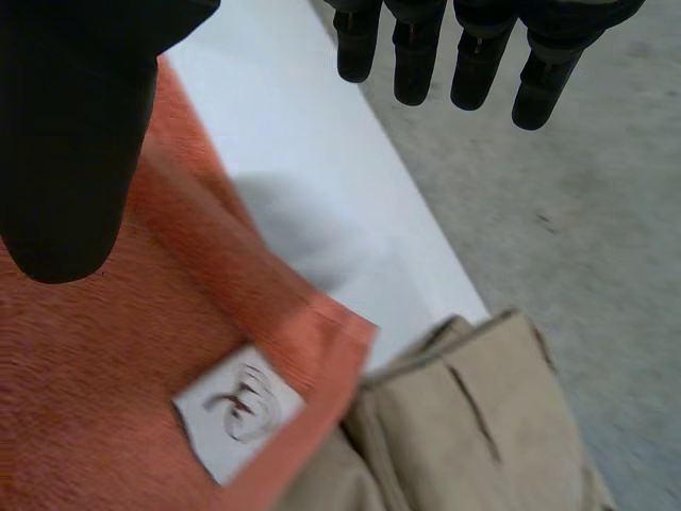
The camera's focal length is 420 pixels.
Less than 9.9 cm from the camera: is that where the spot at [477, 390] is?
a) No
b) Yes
a)
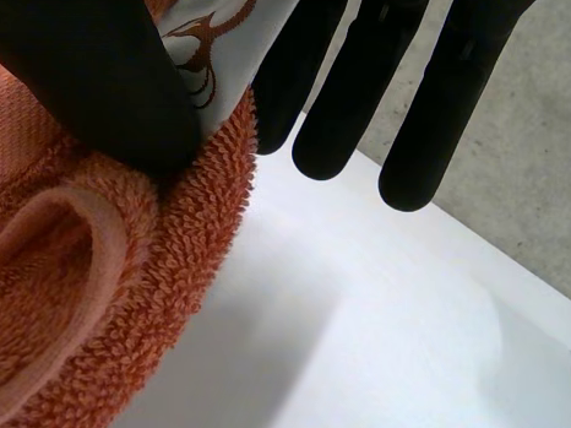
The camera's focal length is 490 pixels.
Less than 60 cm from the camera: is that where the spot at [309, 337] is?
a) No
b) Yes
b)
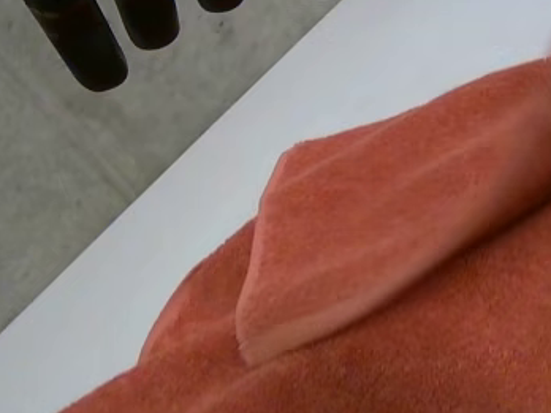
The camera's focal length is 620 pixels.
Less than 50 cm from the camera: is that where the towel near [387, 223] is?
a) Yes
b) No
a)
